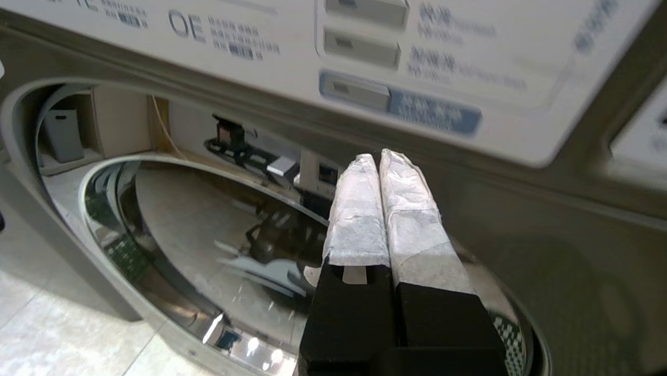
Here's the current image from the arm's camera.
> How far does the camera sit from the point at column 591, row 270?
About 17.1 centimeters
> Check whether the distance from the camera to the point at column 129, row 80 exceeds 40 centimeters.
No
> Please verify whether the lens is less than 23 centimeters from the point at column 457, row 121.
Yes
> I'd like to know which is nearer the camera: the point at column 23, row 253 or the point at column 208, row 40.
The point at column 208, row 40
> Of the point at column 328, row 106 and the point at column 604, row 326, which one is farther from the camera?
The point at column 604, row 326
> Estimate how far the point at column 328, row 106 lies from the point at column 208, row 40 in the physical scene.
About 5.5 centimeters
> What is the direct line distance between the point at column 591, row 270 and the point at column 457, row 121?
About 9.8 centimeters
